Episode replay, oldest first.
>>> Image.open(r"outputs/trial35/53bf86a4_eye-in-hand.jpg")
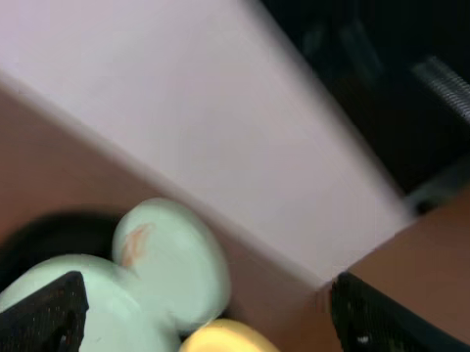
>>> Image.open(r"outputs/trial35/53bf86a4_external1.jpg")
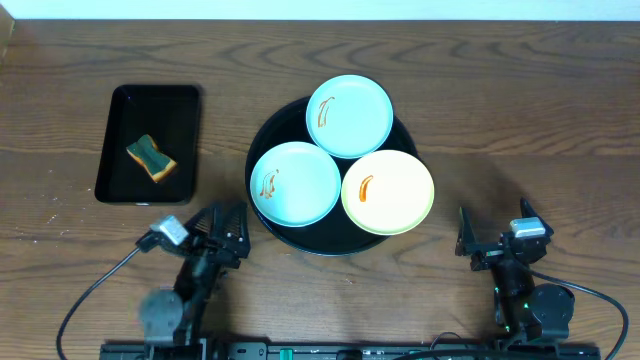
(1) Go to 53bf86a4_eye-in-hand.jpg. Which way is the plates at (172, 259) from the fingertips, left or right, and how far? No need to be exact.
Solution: left by 5 centimetres
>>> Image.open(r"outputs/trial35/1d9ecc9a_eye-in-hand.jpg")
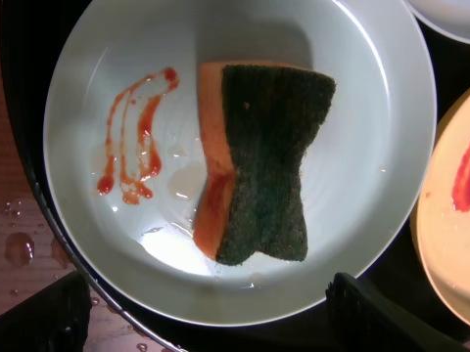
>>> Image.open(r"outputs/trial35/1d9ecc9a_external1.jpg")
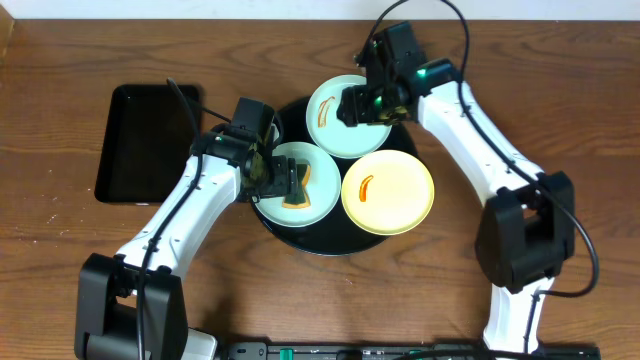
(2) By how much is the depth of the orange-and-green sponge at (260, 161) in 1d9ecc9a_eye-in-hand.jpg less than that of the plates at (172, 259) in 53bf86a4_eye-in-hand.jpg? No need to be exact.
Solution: 35 centimetres
